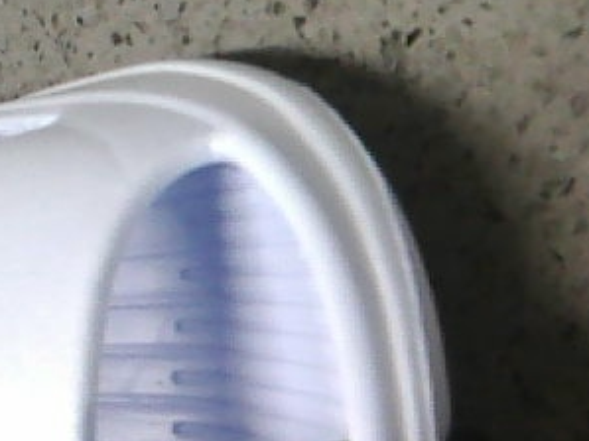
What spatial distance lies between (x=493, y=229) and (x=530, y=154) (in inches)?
0.49

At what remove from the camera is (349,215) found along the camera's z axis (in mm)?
115

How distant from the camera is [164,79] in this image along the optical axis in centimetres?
15.6

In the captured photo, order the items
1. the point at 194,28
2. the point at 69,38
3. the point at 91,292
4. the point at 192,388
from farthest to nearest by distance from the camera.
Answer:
the point at 69,38 > the point at 194,28 > the point at 192,388 > the point at 91,292

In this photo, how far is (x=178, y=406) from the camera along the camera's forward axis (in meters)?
0.153

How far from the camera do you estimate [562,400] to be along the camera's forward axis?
133 millimetres

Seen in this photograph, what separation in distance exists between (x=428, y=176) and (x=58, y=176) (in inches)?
2.12

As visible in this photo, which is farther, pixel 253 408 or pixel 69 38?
pixel 69 38

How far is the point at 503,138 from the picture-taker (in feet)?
0.462

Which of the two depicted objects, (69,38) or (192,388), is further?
(69,38)

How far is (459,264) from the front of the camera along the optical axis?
145 mm

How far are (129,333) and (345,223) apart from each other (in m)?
0.055

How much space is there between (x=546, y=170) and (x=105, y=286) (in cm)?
6.3

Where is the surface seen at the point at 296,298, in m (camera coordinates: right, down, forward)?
(0.000, 0.011, 0.141)

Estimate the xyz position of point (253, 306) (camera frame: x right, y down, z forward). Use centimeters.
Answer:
(-0.6, 1.3, 14.6)

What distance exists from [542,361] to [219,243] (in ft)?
0.168

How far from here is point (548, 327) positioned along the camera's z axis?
0.135 m

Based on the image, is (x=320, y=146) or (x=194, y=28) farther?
(x=194, y=28)

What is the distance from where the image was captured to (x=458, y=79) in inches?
5.74

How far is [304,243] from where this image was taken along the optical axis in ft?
0.371

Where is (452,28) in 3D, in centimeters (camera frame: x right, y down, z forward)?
(2.4, -2.9, 14.7)

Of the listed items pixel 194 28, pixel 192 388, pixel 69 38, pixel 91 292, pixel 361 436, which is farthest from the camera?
pixel 69 38

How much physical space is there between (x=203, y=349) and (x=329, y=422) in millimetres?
25
